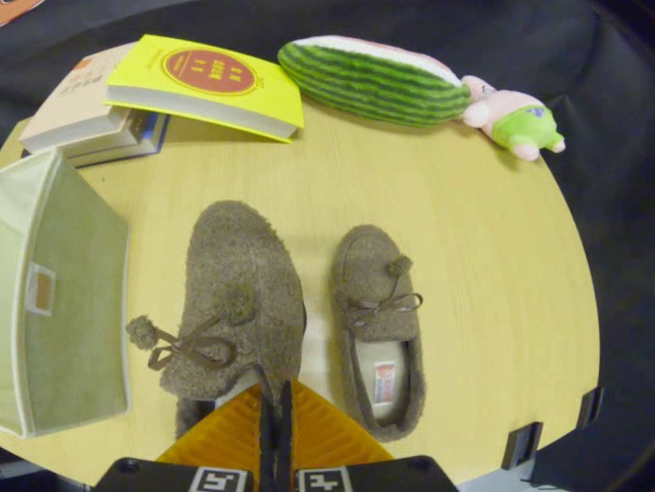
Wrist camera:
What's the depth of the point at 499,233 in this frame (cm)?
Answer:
Maybe 39 centimetres.
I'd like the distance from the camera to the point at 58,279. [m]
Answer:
Somewhere near 0.17 metres.
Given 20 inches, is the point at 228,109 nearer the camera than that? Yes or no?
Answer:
Yes
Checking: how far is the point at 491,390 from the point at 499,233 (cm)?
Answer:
My estimate is 24 centimetres.
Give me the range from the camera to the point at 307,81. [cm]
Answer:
40 centimetres or so.
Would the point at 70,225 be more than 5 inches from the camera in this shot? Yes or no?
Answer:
Yes
